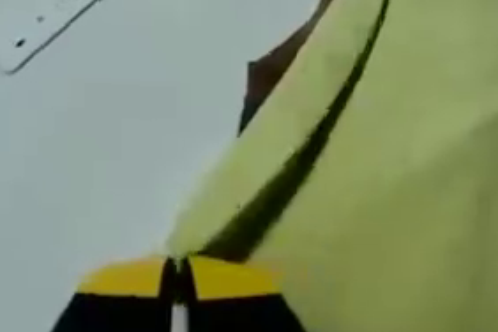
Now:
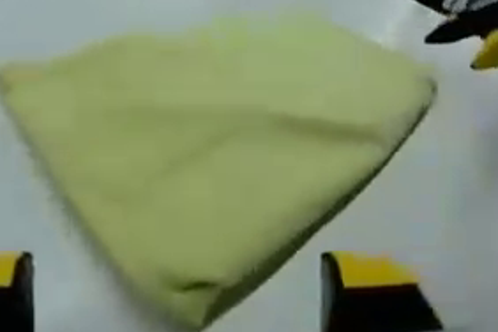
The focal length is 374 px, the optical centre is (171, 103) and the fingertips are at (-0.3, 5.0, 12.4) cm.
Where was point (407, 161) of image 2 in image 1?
out of view
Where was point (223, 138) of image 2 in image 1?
[492, 189]
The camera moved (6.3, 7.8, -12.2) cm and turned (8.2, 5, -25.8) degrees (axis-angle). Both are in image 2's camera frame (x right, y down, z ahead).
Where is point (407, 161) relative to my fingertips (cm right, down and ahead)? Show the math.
Same point in image 1: out of view, so can't triangulate
Estimated depth ≈ 24.1 cm
Right of the camera ≈ 17.9 cm
Down from the camera ≈ 4.4 cm
From the fingertips = (right, down, depth) - fingertips = (17.9, 4.4, 24.1) - (-0.3, 5.0, 12.4) = (18.2, -0.6, 11.7) cm
If I closed now, would that point be between the fingertips? no
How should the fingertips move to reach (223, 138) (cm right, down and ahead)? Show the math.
Same point in image 1: (492, 189)
Lens distortion: too large to triangulate
Estimated depth ≈ 23.7 cm
Right of the camera = (x - centre x) * depth / focal length = (223 - 171) * 23.7 / 374 = 3.3 cm
Down from the camera = (y - centre y) * depth / focal length = (138 - 103) * 23.7 / 374 = 2.2 cm
From the fingertips = (right, down, depth) - fingertips = (3.3, 2.2, 23.7) - (-0.3, 5.0, 12.4) = (3.6, -2.8, 11.3) cm
If I closed now, would that point be between the fingertips? no
